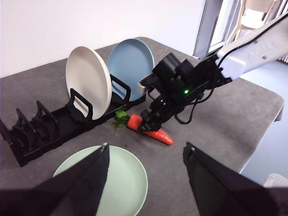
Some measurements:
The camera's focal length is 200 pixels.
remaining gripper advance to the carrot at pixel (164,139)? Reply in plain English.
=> 368mm from the fingertips.
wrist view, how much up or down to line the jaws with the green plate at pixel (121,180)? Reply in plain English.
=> 243mm down.
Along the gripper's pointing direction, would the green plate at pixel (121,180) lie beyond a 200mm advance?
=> Yes.
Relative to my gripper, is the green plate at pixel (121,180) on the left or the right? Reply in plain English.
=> Left, judging by the image.
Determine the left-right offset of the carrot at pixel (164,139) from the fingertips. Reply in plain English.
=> It comes to 46mm to the right.
